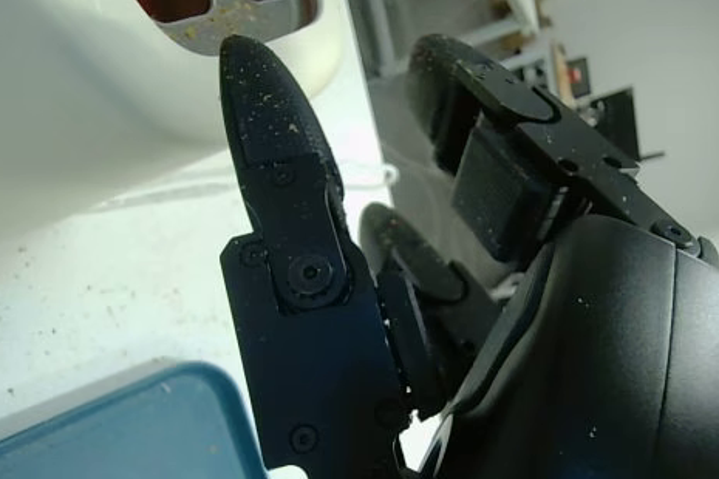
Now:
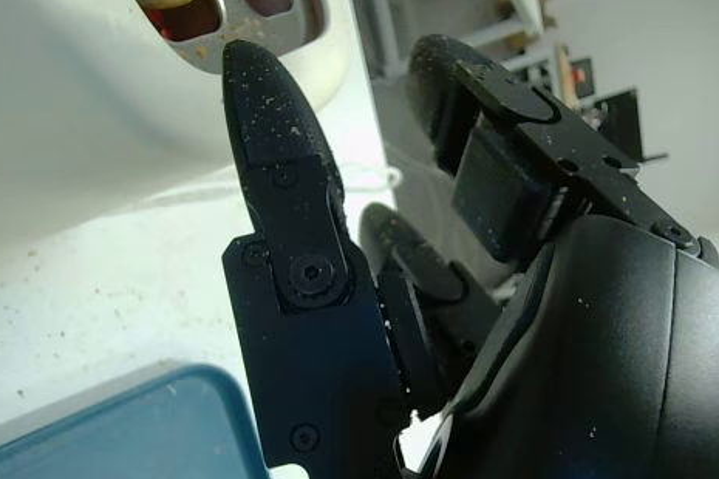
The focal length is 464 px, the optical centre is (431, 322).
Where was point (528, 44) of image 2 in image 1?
[524, 43]
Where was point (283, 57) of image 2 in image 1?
[276, 44]
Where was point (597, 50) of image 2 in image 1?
[593, 49]
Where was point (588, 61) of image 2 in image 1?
[584, 60]
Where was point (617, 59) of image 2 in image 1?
[613, 58]
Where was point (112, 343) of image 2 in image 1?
[104, 341]
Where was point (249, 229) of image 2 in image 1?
[247, 228]
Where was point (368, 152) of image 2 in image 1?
[365, 151]
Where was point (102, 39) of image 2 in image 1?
[86, 16]
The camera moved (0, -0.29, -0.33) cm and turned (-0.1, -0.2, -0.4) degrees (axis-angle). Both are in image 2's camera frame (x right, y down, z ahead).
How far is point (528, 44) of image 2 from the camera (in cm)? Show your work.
Same point in image 1: (524, 43)
Lens distortion: small
With the camera's turn undone = (524, 43) rotated by (0.1, 0.2, 0.4) degrees = (528, 42)
Shift in y = 42 - 44 = -2 px, too small to triangulate
Depth ~ 248.2 cm
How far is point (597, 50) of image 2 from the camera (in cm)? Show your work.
Same point in image 1: (593, 49)
Lens distortion: small
With the camera's turn undone = (593, 49) rotated by (0.1, 0.2, 0.4) degrees = (597, 49)
Shift in y = 49 - 50 = -1 px, too small to triangulate
Depth ~ 312.5 cm
